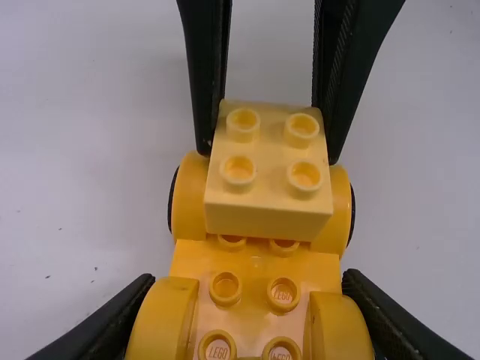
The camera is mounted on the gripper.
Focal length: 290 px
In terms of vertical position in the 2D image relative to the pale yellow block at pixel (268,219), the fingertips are further down.
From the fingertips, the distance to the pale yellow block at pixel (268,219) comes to 3.2 centimeters.
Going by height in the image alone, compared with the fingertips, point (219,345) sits lower.
